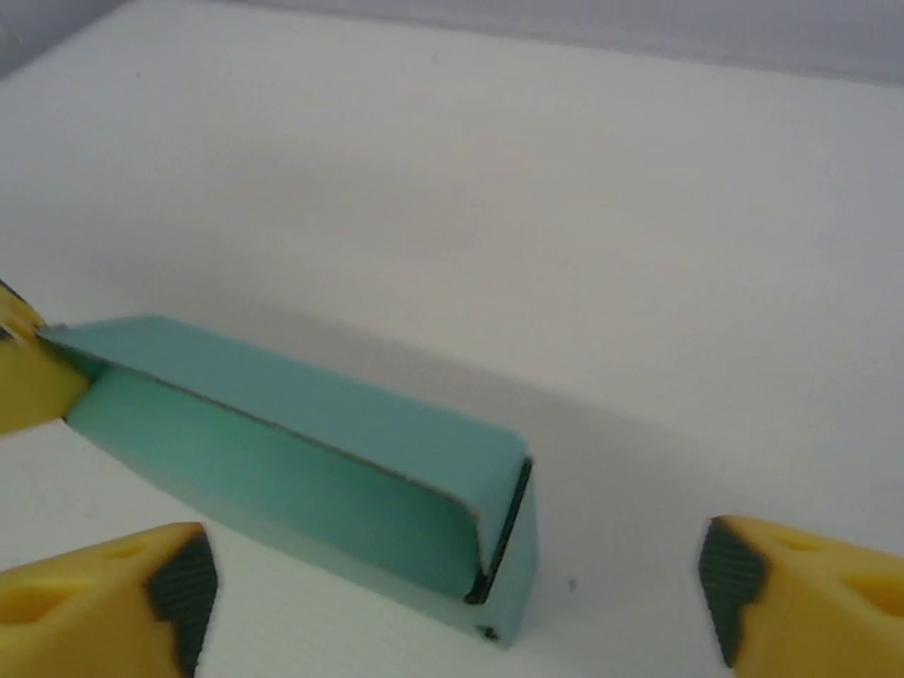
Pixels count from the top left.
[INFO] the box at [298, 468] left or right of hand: Left.
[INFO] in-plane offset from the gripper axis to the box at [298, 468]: Left 0.045 m, down 0.028 m.
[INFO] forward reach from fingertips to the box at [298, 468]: 0.055 m.
